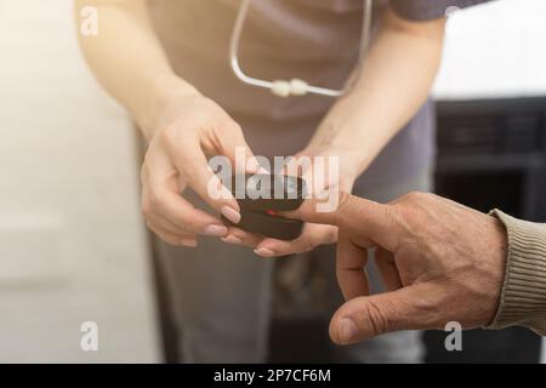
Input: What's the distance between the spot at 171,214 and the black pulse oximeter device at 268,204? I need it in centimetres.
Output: approximately 6.7 centimetres
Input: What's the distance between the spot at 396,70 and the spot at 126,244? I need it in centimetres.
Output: approximately 27.9 centimetres
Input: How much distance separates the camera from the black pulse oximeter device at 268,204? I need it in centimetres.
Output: approximately 58.1 centimetres
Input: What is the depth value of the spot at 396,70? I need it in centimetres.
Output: approximately 65.6 centimetres
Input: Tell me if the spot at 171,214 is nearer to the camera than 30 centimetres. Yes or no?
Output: no
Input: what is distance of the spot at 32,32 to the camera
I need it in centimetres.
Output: approximately 67.2 centimetres
